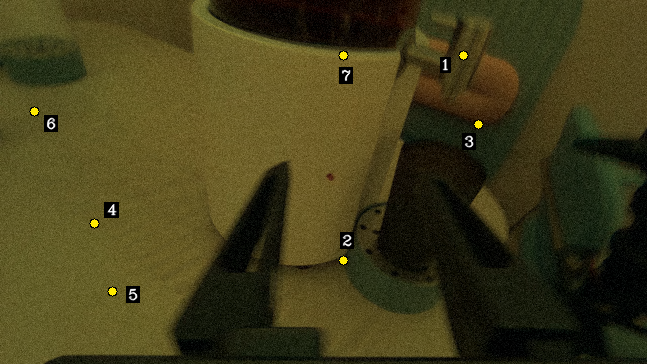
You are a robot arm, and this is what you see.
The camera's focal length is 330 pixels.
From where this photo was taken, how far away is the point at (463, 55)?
0.239 m.
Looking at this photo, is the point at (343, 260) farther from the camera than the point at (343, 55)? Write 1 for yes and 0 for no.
1
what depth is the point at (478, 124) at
1.145 m.
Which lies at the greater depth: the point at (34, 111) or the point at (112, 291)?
The point at (34, 111).
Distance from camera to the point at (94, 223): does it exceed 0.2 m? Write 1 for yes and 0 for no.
1
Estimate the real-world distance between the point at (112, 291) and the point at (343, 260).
0.246 m.
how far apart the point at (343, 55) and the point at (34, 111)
0.619 m.
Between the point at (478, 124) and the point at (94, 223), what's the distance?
1.139 m.
